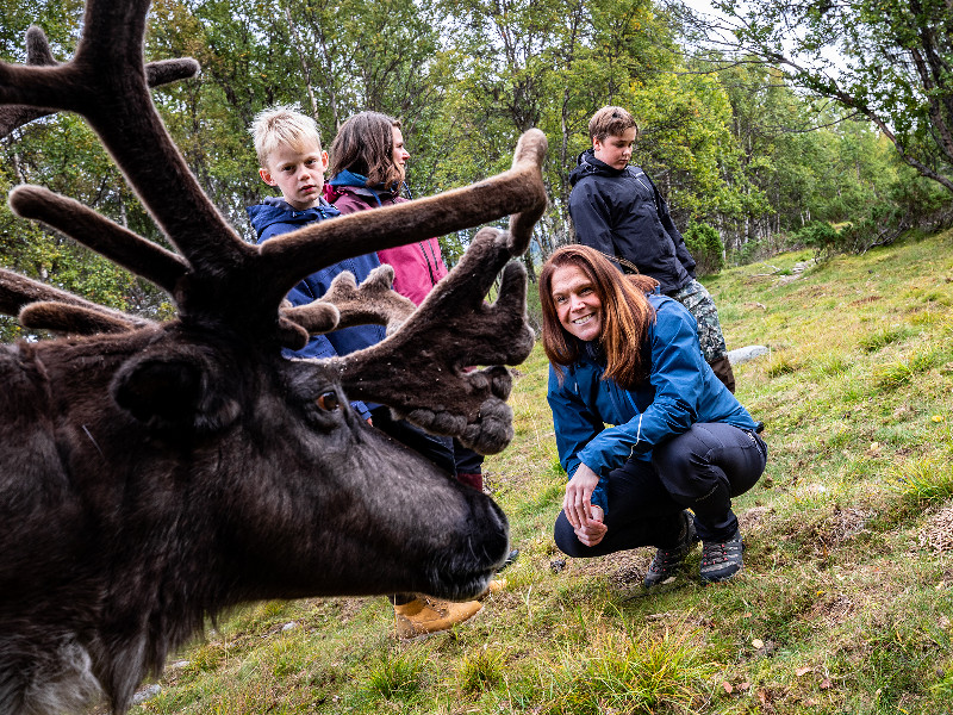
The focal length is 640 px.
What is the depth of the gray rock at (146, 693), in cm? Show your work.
Edge pixels: (131, 703), (160, 686)
Physical span ≈ 21.9 cm
Span in pixels = √((160 − 131)² + (703 − 686)²) = 34 px
Distance from the camera = focal length × physical span ÷ span in pixels = 640 × 21.9 ÷ 34 = 412.2 cm
